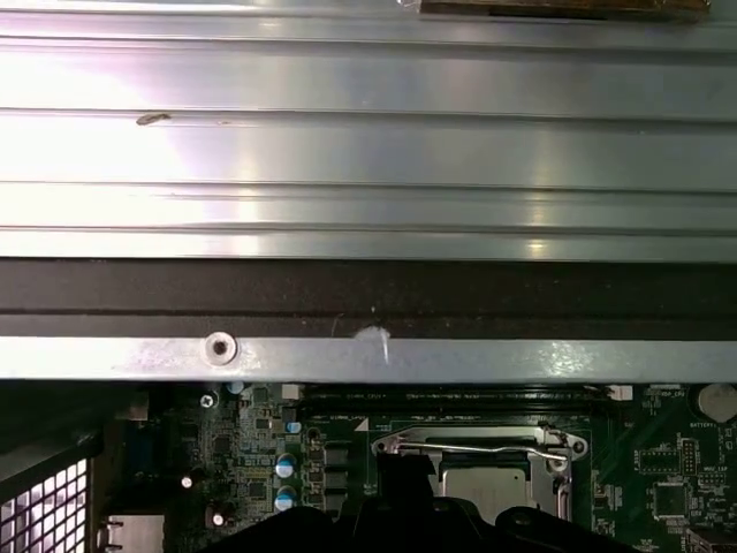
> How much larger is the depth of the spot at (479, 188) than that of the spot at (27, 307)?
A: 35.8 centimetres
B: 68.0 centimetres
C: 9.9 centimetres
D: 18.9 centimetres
D
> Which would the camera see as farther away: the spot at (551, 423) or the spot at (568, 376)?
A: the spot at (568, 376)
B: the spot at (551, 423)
B
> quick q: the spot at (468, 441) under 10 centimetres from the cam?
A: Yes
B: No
B
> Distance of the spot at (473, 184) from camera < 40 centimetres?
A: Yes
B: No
A
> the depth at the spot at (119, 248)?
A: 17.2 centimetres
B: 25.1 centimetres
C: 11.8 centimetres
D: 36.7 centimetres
B
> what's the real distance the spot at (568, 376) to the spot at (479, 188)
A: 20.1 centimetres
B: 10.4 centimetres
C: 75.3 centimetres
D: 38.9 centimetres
A
